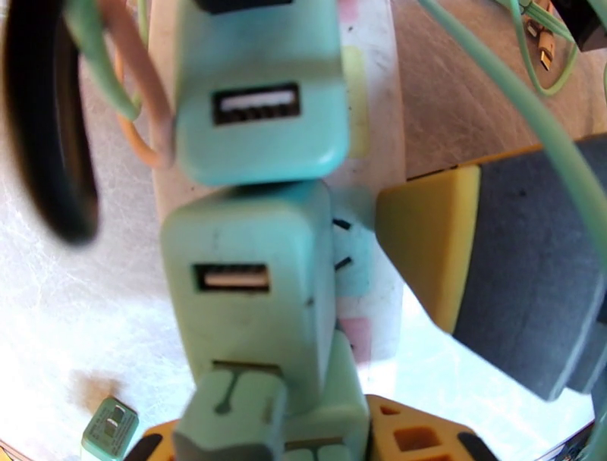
> Quick one: depth of the point at 42,241? Tell me briefly.
Estimated at 123 mm.
> How far is the teal plug near 228,410 located from the point at 529,402? Answer in a sentence.
I'd say 227 mm.
> How far into the scene is the point at 336,379, counting from the camera? Tell me briefly.
Depth: 67 mm.
> The teal plug near 228,410 is how far from the camera? Tell me briefly.
44 mm from the camera.
